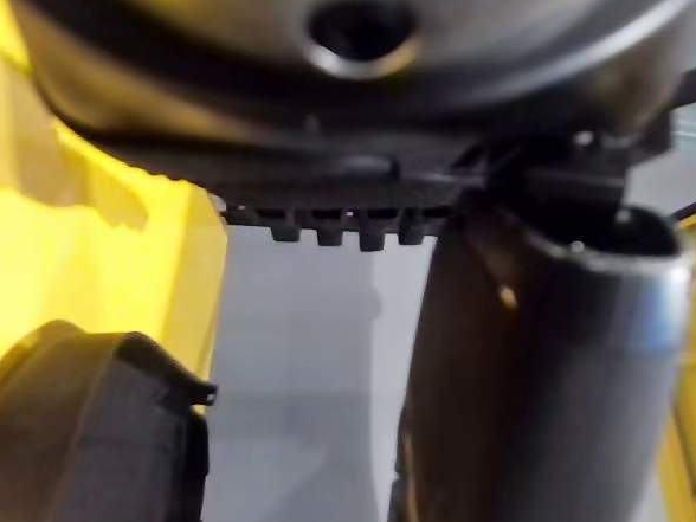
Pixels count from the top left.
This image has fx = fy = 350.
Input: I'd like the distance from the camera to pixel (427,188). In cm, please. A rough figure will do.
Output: Its depth is about 7 cm.
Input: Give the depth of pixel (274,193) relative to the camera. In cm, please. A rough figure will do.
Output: 7 cm, roughly.
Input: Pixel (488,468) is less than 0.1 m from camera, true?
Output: yes
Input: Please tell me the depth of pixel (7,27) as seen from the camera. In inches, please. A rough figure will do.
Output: Estimated at 6 in.
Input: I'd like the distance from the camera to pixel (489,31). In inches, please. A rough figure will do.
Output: Depth: 2 in.
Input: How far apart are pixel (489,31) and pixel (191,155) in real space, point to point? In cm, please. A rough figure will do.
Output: It's about 5 cm.
